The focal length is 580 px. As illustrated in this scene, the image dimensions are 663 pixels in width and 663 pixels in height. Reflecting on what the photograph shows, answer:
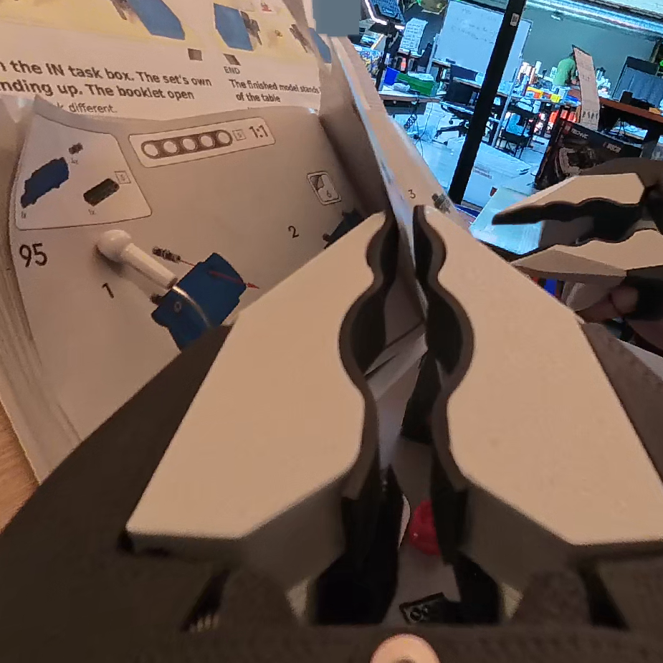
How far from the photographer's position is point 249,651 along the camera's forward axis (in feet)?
0.182

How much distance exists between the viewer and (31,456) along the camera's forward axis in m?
0.162

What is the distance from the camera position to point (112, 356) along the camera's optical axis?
182 millimetres

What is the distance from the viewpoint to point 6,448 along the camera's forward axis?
160 millimetres

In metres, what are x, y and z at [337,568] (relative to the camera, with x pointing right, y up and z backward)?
(0.009, -0.134, -0.353)

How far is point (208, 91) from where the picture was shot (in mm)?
259

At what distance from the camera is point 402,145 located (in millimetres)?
165

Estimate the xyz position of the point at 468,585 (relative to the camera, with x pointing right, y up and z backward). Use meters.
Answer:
(0.096, -0.165, -0.392)

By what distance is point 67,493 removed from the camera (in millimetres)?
76

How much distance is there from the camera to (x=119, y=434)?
8.2 cm

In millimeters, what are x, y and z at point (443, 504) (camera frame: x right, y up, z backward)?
(15, -22, -76)

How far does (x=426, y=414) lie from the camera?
1.649ft
